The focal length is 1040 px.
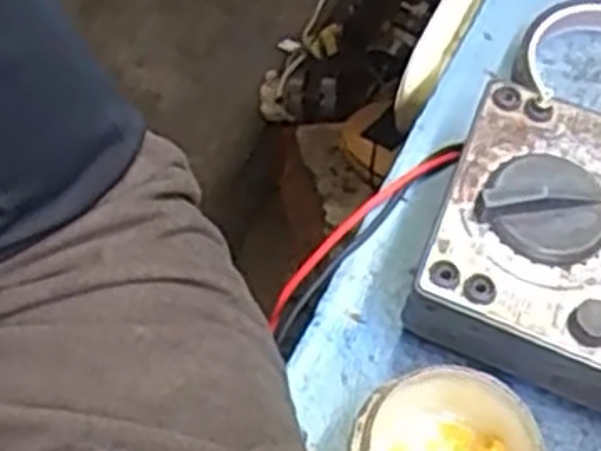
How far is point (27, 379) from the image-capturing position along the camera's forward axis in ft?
0.979

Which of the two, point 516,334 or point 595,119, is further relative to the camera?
point 595,119

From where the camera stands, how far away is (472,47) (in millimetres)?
479

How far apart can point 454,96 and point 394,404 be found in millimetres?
165

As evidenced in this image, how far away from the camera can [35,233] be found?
309 millimetres

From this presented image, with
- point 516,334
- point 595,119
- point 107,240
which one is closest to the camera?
point 107,240

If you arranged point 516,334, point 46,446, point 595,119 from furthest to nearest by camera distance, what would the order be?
point 595,119 > point 516,334 > point 46,446

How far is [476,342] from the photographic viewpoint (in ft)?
1.187

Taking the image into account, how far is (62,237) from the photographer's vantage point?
0.316 meters

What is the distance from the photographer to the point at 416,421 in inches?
14.23

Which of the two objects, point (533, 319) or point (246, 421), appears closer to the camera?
point (246, 421)

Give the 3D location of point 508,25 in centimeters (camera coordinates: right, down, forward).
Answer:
(9.7, -9.3, 48.0)

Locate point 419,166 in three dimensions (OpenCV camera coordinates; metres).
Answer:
(0.049, -0.024, 0.431)

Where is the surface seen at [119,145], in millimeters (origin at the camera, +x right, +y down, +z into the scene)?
(-55, -25, 323)

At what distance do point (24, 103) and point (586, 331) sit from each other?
19.4 centimetres

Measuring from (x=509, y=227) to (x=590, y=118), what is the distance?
0.225ft

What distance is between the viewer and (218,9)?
5.156 feet

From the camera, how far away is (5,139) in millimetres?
290

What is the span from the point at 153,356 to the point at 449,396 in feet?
0.366

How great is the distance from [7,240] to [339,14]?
141.3 centimetres

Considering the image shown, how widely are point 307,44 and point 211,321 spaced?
3.942 feet

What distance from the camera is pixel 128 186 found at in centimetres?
32.7
